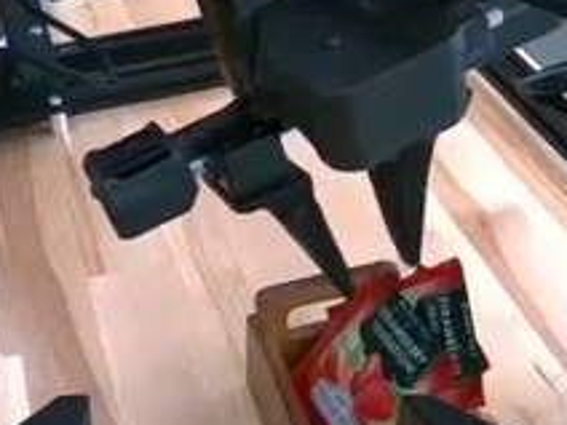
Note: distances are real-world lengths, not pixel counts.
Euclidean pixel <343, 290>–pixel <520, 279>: 17.7cm
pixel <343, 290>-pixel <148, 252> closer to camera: pixel <343, 290>
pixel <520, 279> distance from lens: 50.2cm
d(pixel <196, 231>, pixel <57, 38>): 25.1cm
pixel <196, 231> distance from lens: 52.9cm
